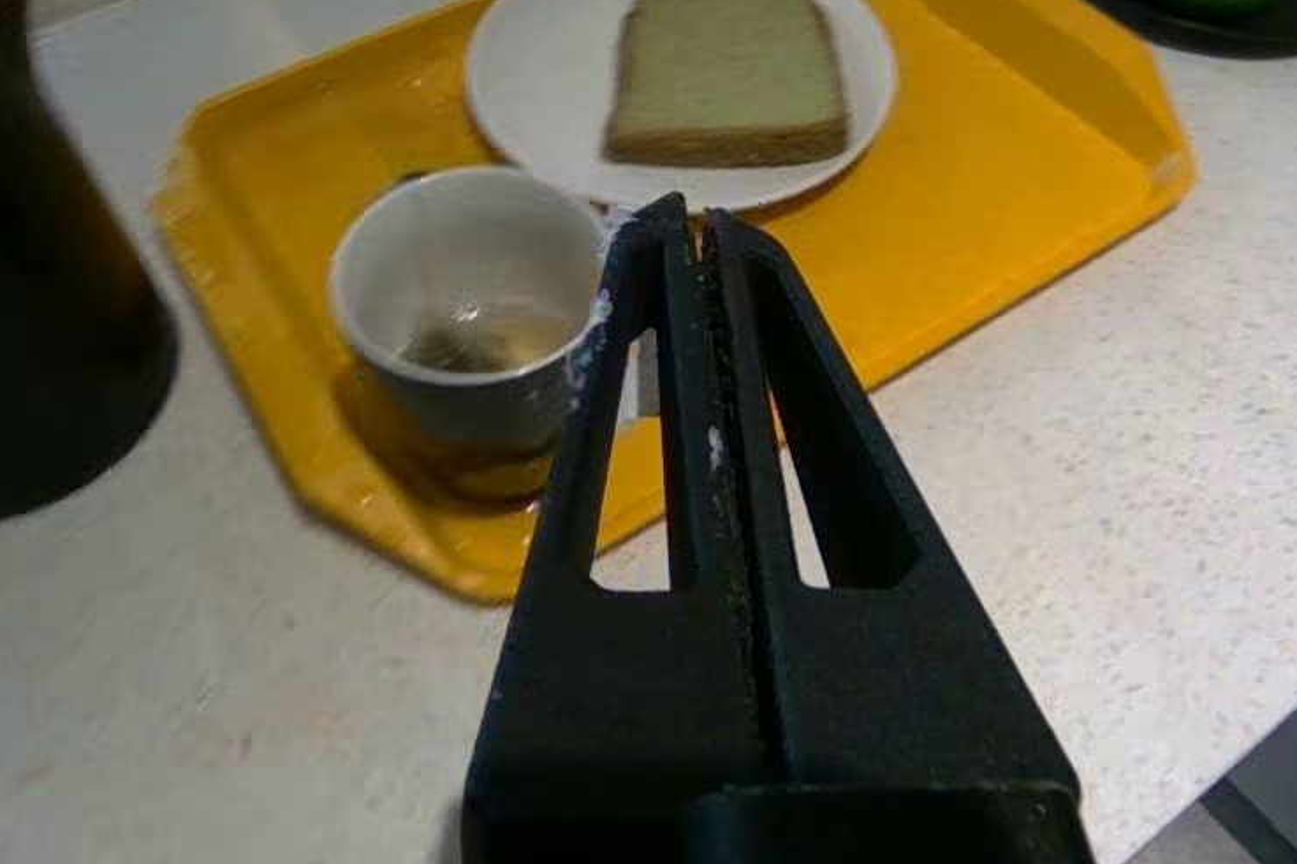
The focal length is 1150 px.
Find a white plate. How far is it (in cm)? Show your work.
Pixel: (546, 39)
Endpoints: (467, 73), (896, 73)
Size in the image = 896 - 467 = 429 px
Real size ≈ 20.6 cm
Depth = focal length · real size / size in the image = 1150 · 20.6 / 429 = 55.2 cm
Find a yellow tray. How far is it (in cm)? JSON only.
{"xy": [1023, 166], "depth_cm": 52.9}
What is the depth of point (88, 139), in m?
0.55
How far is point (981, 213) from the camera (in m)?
0.51
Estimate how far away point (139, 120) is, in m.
0.56
